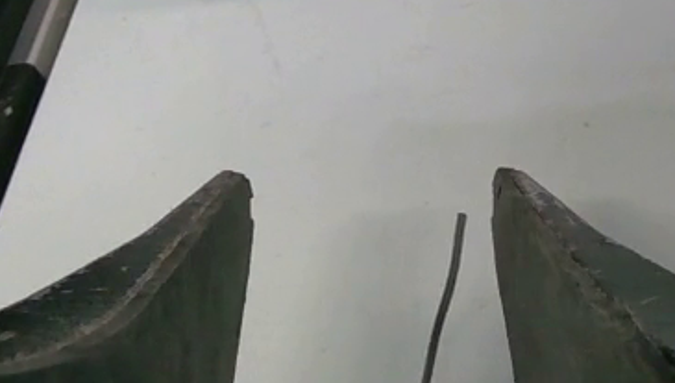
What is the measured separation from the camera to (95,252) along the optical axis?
0.223 meters

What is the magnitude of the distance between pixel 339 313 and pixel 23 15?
0.171 m

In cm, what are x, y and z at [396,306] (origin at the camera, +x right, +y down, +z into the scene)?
(1.4, 2.6, 19.2)

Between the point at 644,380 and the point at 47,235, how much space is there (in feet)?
0.646

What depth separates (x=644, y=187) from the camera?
0.624 feet

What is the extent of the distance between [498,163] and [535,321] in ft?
0.326

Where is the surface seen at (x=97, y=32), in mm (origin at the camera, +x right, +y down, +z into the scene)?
(-83, -55, 274)

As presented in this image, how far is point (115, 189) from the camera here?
234mm

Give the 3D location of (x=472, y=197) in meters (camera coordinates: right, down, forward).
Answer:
(0.034, 0.001, 0.201)

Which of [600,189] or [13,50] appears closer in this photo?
[600,189]

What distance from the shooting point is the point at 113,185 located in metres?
0.235

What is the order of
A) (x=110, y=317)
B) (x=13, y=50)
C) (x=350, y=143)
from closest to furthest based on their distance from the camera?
1. (x=110, y=317)
2. (x=350, y=143)
3. (x=13, y=50)

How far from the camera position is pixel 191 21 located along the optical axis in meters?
0.265

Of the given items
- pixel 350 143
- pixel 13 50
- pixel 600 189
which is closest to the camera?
pixel 600 189

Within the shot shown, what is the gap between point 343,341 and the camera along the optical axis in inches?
7.52

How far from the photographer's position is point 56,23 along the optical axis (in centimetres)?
28.5

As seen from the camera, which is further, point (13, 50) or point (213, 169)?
point (13, 50)

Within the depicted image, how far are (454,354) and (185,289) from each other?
0.098 meters

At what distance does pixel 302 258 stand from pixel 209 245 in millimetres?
96

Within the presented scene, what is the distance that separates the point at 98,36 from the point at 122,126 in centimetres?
4.6

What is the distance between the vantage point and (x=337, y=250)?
20.4 cm

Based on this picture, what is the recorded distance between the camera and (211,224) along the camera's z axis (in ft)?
0.375
